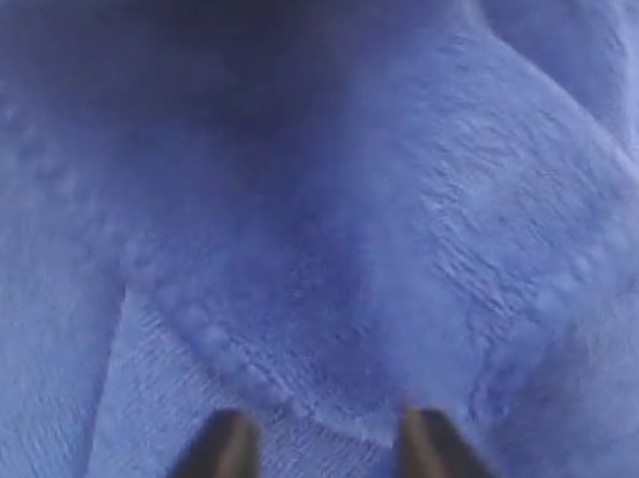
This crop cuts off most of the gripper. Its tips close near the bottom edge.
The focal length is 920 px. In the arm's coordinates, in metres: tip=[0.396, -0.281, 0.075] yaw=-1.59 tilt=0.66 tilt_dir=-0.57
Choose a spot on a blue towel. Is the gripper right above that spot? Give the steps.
Blue towel: pixel (137, 221)
Going straight down, the gripper lands at: (230, 459)
Gap right in the image ≈ -0.020 m
Gap up in the image ≈ 0.039 m
Image right, in the arm's axes = (cos(yaw), sin(yaw)) = (cos(-1.59), sin(-1.59)) = (-0.019, -1.000)
Image up, in the arm's axes = (-sin(yaw), cos(yaw)) = (1.000, -0.019)
Move = gap right × image right + gap up × image up = -0.020 × (-0.019, -1.000) + 0.039 × (1.000, -0.019) = (0.039, 0.019) m
Goal = tip + move = (0.396, -0.281) + (0.039, 0.019) = (0.435, -0.262) m
Distance to move = √(0.039² + 0.019²) = 0.043 m
Lined up (within 0.02 m)? 0.043 ≥ 0.02, so no
